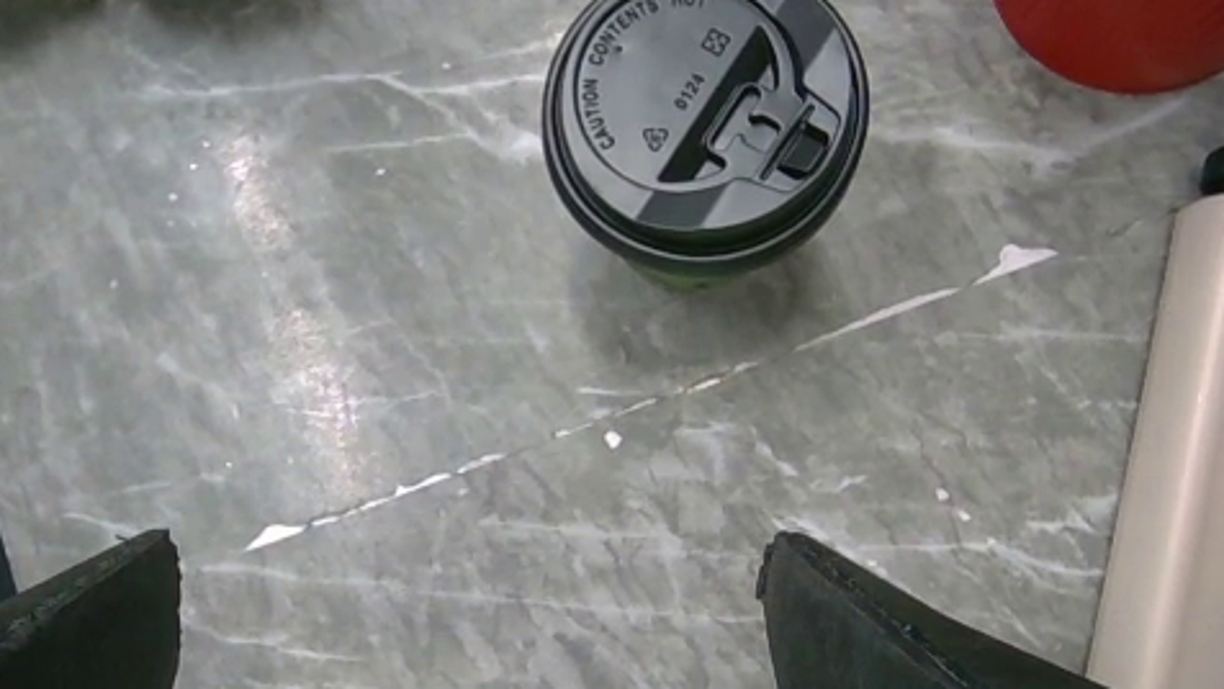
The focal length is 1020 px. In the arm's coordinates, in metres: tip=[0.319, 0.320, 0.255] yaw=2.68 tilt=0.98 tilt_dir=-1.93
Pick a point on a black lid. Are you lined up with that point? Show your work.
Black lid: at (708, 101)
Spot straight below the gripper: (593, 535)
Offset right in the picture ≈ 0.041 m
Offset up in the picture ≈ 0.120 m
Picture right, in the arm's axes = (cos(yaw), sin(yaw)) = (cos(2.68), sin(2.68)) = (-0.895, 0.445)
Picture up, in the arm's axes = (-sin(yaw), cos(yaw)) = (-0.445, -0.895)
Move = offset right × picture right + offset up × picture up = 0.041 × (-0.895, 0.445) + 0.120 × (-0.445, -0.895) = (-0.090, -0.089) m
New position = tip + move = (0.319, 0.320) + (-0.090, -0.089) = (0.229, 0.231) m
Distance to move = √((-0.090)² + (-0.089)²) = 0.127 m
Lined up (within 0.02 m)? 0.127 ≥ 0.02, so no
